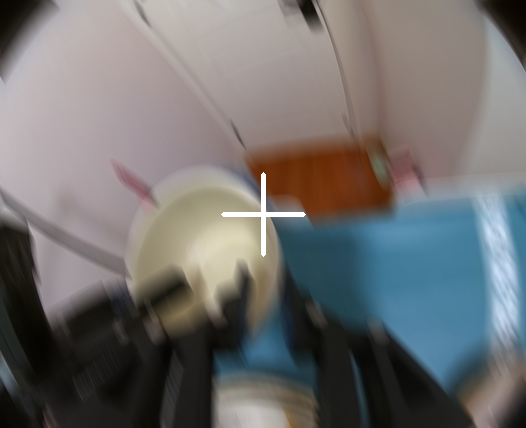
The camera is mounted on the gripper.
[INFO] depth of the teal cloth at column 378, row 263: 8 inches.
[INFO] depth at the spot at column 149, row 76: 29 inches.
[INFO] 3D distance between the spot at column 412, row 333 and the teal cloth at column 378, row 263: 4 inches.
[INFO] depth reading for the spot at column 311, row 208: 46 inches.
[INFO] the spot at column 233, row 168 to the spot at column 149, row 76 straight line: 35 inches.
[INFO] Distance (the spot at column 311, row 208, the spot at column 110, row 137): 43 inches.
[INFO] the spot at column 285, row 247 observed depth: 10 inches.
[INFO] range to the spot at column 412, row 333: 6 inches.
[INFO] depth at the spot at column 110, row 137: 24 inches.
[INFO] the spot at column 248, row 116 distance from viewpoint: 49 inches.
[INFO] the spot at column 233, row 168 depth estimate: 56 inches.
